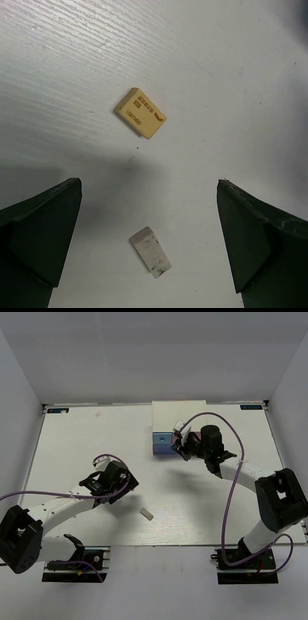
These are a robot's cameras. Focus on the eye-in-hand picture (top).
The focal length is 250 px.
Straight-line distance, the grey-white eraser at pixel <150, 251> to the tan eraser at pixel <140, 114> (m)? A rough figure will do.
Just about 0.13 m.
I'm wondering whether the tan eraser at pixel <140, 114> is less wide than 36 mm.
Yep
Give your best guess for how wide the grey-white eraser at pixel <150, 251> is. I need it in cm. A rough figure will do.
About 2 cm, judging by the image.
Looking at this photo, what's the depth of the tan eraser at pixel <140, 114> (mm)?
Roughly 180 mm from the viewpoint.
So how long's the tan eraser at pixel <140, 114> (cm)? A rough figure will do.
I'd guess 3 cm.
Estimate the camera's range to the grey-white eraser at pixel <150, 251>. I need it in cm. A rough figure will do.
Its depth is about 23 cm.
